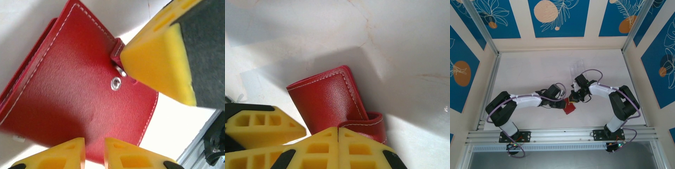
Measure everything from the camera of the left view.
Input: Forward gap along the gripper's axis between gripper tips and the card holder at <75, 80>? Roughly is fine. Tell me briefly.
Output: Roughly 12 mm ahead of the tips.
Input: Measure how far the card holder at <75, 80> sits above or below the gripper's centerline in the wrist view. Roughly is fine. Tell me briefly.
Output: Jog 35 mm up.
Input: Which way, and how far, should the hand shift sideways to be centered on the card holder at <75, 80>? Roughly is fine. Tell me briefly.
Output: Something like 11 mm to the left.
